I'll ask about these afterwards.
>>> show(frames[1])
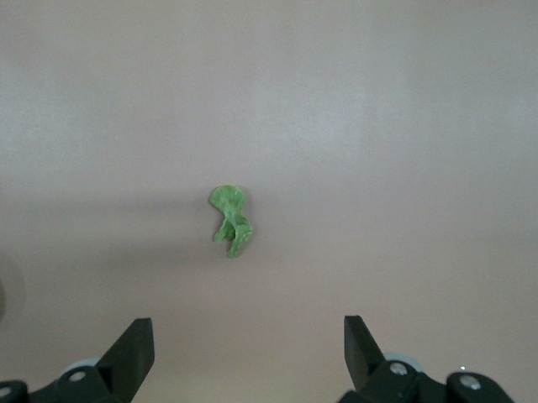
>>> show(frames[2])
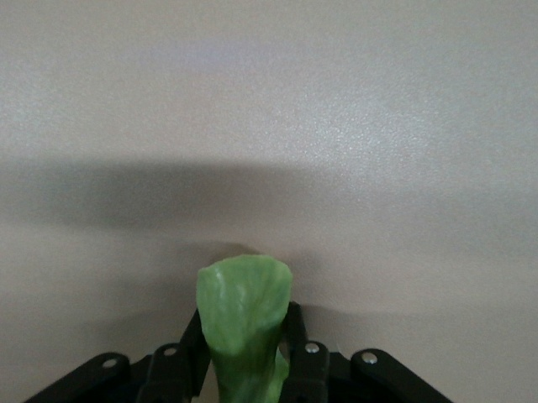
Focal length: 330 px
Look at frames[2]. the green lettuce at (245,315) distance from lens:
127 mm
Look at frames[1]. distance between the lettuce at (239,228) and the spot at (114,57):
368 mm
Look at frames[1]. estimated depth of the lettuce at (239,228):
594 mm
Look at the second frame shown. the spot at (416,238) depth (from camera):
147 mm
